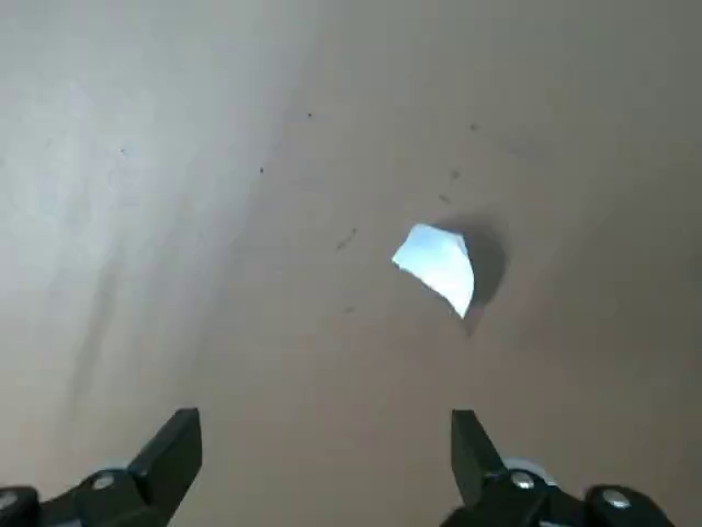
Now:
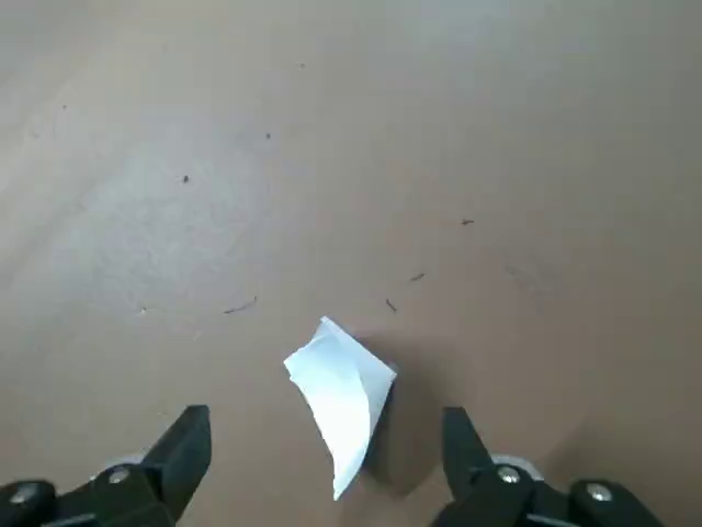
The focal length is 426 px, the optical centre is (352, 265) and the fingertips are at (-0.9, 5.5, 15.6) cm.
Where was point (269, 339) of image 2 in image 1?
[376, 251]
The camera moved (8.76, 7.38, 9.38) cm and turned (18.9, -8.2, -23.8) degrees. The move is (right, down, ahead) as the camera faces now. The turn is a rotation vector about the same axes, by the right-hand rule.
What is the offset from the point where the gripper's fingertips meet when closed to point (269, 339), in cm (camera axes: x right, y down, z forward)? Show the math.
Same point in image 1: (376, 251)
Lens distortion: small
Without the rotation = (376, 251) rotated by (-18.9, 8.2, 23.8) degrees = (413, 418)
Shift in x = 413 - 269 = 144 px
Pixels from centre = 413 - 352 = 61 px
Depth = (focal length × move right - pixels from centre × move ahead) / shift = (426 × 8.76 - 61 × 9.38) / 144 = (3731.76 - 572.18) / 144 = 3159.58 / 144 = 21.9 cm
Right of the camera = (x - centre x) × depth / focal length = (269 - 352) × 21.9 / 426 = -4.3 cm
Down from the camera = (y - centre y) × depth / focal length = (339 - 265) × 21.9 / 426 = 3.8 cm
Offset = (right, down, depth) - fingertips = (-4.3, 3.8, 21.9) - (-0.9, 5.5, 15.6) = (-3.4, -1.7, 6.3) cm
Between the fingers? no
